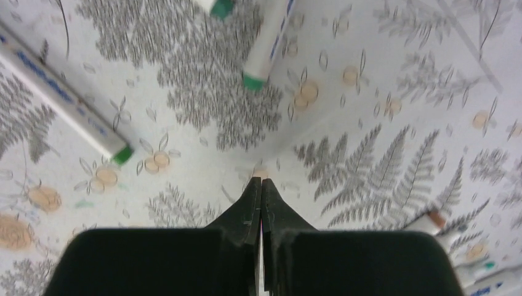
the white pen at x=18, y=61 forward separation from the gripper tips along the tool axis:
40 millimetres.
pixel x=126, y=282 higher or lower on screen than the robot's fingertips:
Lower.
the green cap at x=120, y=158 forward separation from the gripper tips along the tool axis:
12 millimetres.
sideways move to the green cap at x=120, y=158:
Left: 82 millimetres.
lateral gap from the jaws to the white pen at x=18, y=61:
Left: 125 millimetres.
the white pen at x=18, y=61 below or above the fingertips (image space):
Above.
